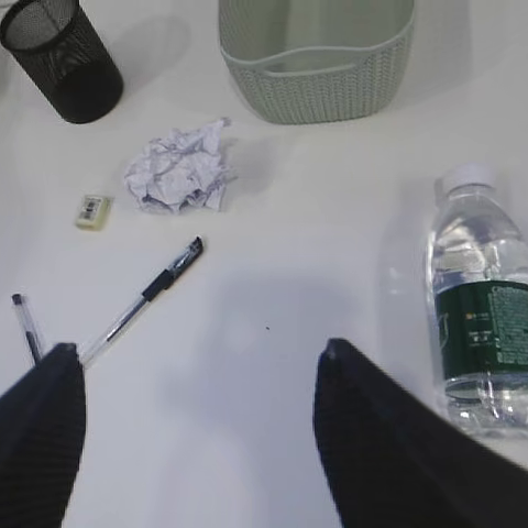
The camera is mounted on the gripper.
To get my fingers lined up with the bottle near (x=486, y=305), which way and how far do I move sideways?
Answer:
Right 17.3 cm
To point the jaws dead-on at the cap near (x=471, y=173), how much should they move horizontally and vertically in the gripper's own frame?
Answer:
Right 19.4 cm and down 3.8 cm
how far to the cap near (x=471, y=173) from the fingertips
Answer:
About 32.4 cm
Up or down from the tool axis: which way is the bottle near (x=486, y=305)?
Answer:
Down
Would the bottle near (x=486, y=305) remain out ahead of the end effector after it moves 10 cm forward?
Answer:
Yes
